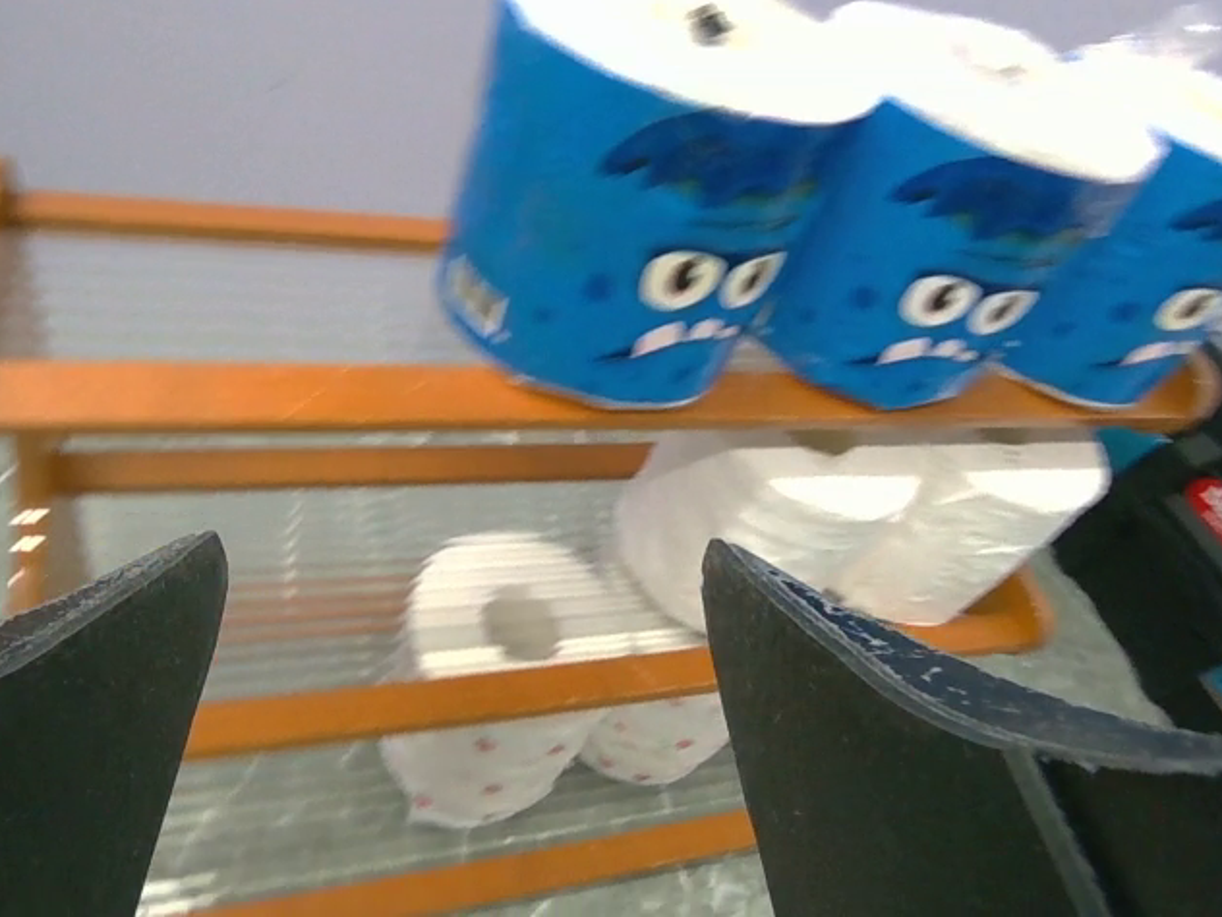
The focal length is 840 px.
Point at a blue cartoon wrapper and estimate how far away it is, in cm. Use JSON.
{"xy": [658, 124], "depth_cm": 19.8}
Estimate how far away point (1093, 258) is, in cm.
30.0
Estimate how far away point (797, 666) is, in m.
0.103
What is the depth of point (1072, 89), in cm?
27.0
